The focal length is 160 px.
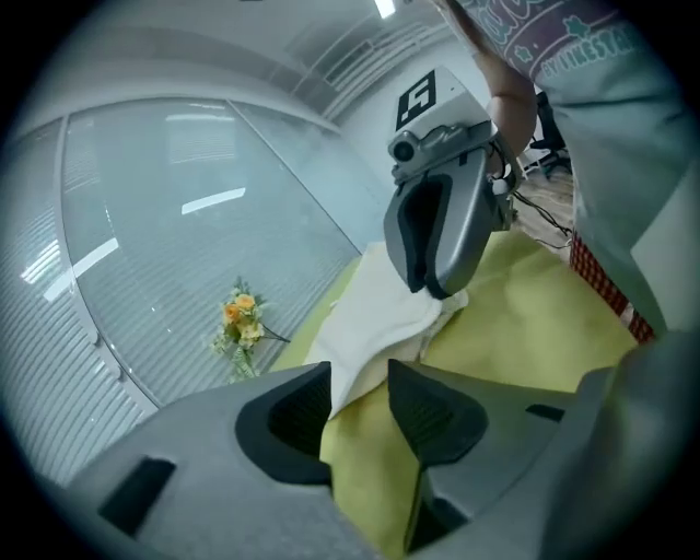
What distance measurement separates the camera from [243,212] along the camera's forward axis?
544mm

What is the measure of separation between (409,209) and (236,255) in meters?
0.560

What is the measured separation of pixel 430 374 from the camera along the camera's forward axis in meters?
0.084

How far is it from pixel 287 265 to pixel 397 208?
22.54 inches

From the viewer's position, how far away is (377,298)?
32.3 centimetres

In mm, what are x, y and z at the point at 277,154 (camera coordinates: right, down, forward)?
(-481, -778, 828)

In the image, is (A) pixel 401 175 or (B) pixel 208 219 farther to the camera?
(B) pixel 208 219

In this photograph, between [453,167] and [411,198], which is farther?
[411,198]

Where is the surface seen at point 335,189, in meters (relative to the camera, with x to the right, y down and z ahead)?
(-0.146, -0.680, 1.155)

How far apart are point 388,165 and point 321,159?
1636 millimetres

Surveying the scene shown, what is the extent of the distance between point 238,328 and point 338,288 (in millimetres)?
362

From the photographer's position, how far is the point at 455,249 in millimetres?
74

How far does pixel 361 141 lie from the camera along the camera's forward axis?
2.332 metres

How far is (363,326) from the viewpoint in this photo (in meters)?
0.275

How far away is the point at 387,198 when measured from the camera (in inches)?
85.43

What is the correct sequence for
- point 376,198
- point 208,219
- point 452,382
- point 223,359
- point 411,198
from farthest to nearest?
point 376,198
point 208,219
point 223,359
point 411,198
point 452,382

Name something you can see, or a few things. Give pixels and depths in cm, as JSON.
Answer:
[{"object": "towel", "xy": [377, 312], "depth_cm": 28.4}]

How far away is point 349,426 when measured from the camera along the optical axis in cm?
13.6
